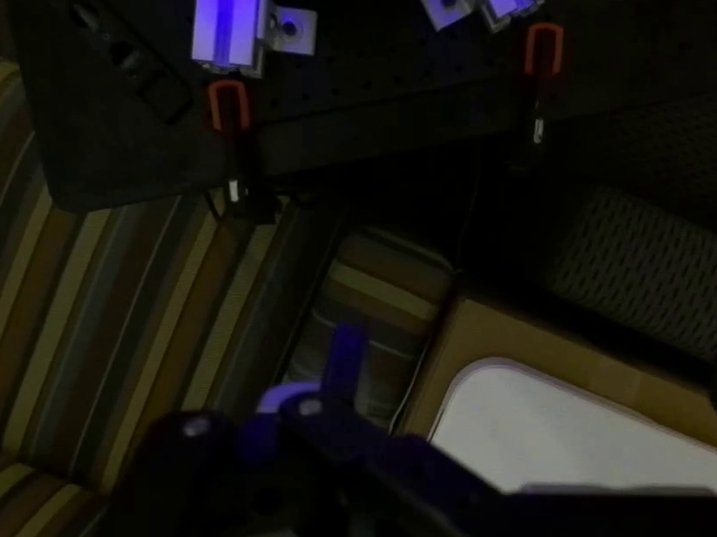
depth of the striped chair near <43, 307> 925 mm, roughly.
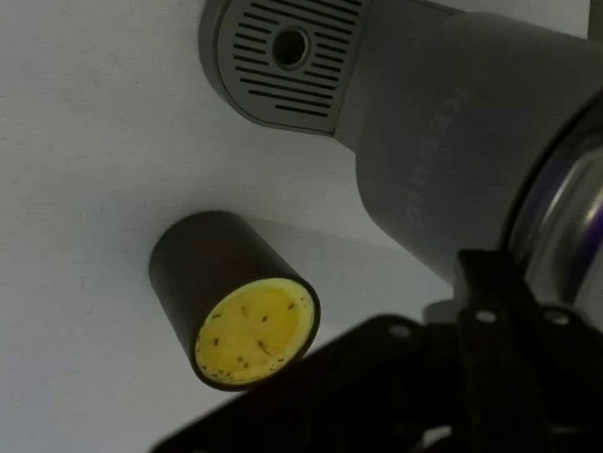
depth of the surface at <191, 55> 416 mm, roughly.
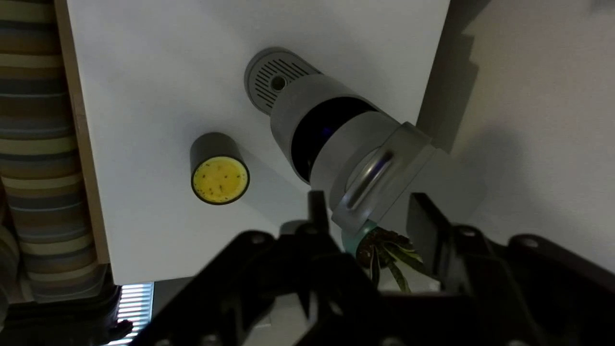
depth of the surface at <33, 208> 626 mm, roughly.
